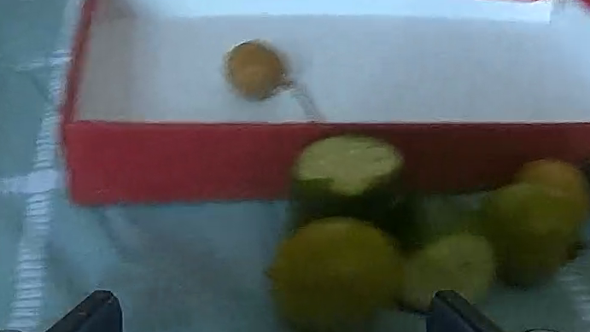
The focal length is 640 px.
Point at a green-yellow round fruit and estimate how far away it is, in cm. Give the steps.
Pixel: (335, 272)
Opposite edges: (269, 277), (402, 277)
Size in pixels = 402 − 269 = 133 px
Actual size ≈ 3.7 cm
Distance = focal length × actual size / size in pixels = 640 × 3.7 / 133 = 17.8 cm
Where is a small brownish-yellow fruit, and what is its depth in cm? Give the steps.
Pixel: (255, 68)
Opposite edges: (235, 48), (276, 93)
Size in pixels = √((276 − 235)² + (93 − 48)²) = 61 px
Actual size ≈ 2.6 cm
Distance = focal length × actual size / size in pixels = 640 × 2.6 / 61 = 27.3 cm
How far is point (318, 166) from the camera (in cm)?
19.4
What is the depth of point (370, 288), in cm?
16.6
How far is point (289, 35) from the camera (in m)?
0.350
